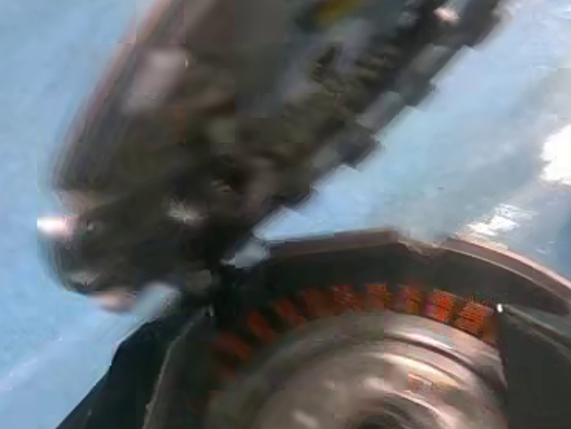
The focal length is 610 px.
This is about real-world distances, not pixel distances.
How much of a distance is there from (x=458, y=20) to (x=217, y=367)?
7.3cm

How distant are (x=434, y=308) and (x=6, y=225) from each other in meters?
0.14

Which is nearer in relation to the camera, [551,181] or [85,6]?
[551,181]

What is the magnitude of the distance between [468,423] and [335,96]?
5.8 centimetres

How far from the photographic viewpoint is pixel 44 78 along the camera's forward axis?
0.26 meters

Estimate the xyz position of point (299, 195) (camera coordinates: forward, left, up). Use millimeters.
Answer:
(111, -3, 3)

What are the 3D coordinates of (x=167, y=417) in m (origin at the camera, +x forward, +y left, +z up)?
(0.074, 0.015, -0.026)

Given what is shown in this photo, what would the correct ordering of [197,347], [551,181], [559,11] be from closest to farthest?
[197,347] < [551,181] < [559,11]

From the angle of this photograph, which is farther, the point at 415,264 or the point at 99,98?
the point at 415,264

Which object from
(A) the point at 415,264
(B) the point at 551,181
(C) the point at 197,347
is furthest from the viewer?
(B) the point at 551,181

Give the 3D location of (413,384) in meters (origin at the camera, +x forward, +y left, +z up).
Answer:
(0.103, -0.022, -0.030)

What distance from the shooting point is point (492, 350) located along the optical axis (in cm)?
10.6

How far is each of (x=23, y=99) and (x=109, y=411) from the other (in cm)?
20.9

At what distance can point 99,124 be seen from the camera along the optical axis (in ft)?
0.23

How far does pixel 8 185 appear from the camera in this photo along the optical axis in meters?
0.20

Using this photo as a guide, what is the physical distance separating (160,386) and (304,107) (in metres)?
0.05

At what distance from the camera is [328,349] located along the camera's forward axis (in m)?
0.11

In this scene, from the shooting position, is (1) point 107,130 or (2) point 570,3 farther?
(2) point 570,3

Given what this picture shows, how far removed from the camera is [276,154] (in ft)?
0.33

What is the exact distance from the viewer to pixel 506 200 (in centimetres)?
18.3

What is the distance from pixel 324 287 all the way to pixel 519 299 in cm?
3.7

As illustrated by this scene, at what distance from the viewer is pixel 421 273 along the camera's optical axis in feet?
0.39

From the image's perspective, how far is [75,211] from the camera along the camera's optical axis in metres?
0.07
